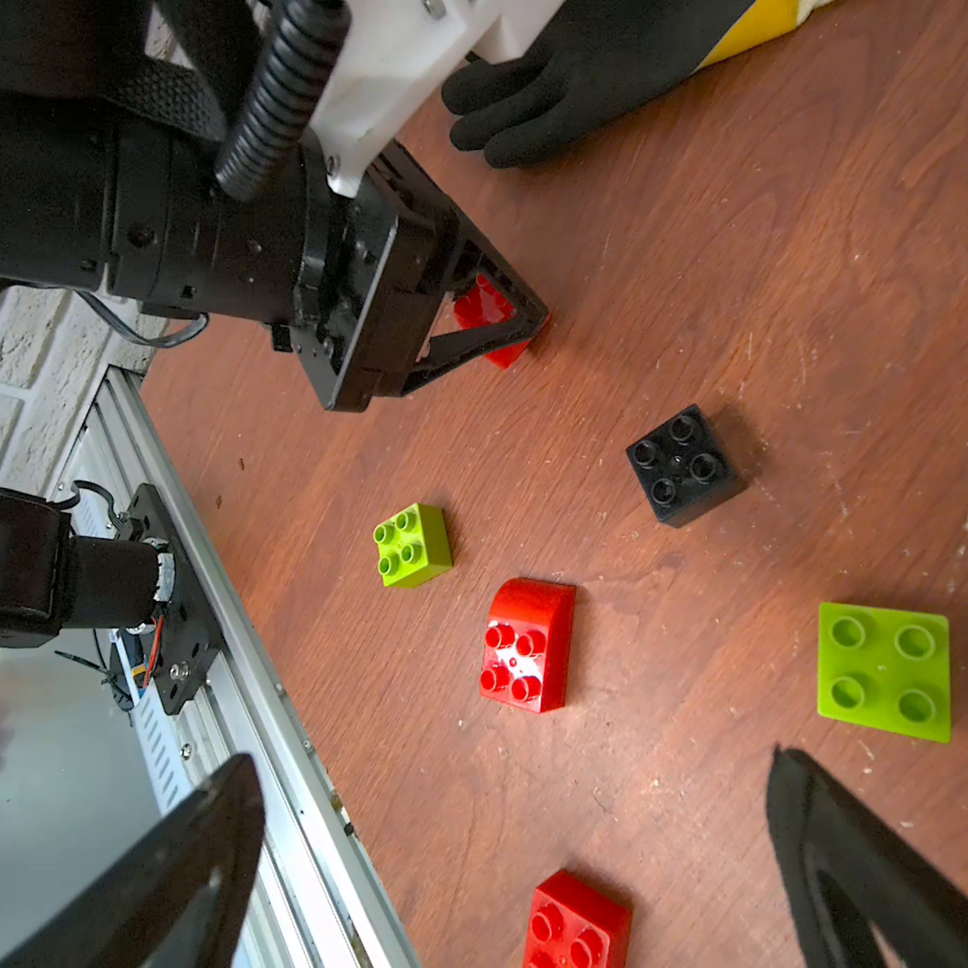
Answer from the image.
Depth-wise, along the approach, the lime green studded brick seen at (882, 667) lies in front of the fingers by 2 inches.
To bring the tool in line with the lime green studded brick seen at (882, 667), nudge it right.
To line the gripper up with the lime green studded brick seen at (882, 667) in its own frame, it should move 4 inches right and 1 inch down.
